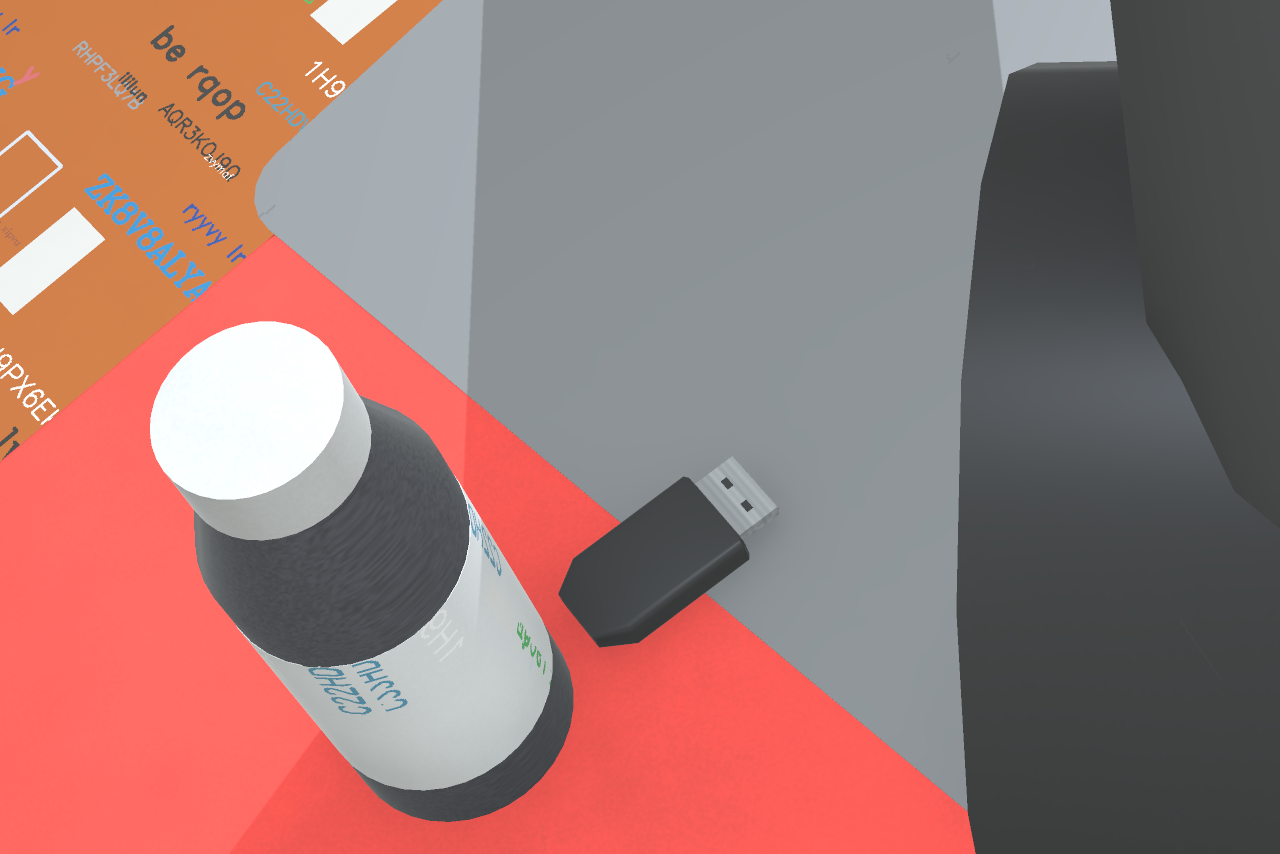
1. Tell me the distance between the camera and the bottle at (361, 574). No need to be exact. Tell me briefly.
I'd estimate 43 centimeters.
2. Quick one: depth of the plug at (666, 555)? No need to be exact. Tell me briefly.
Somewhere near 51 centimeters.
3. How far from the camera would you say the spot at pixel (248, 658) is? No need to be exact. Tell me briefly.
Roughly 52 centimeters.
4. From the camera, how far is the spot at pixel (227, 552)? No need to be exact. Tell me briefly.
43 centimeters from the camera.
5. what is distance of the spot at pixel (879, 729) to the camera
No need to be exact. Tell me briefly.
I'd say 49 centimeters.
6. How far would I have to move to get from the spot at pixel (143, 822) to the plug at (666, 555) in a straight line? No need to be exact. Tell me briefly.
Around 11 centimeters.
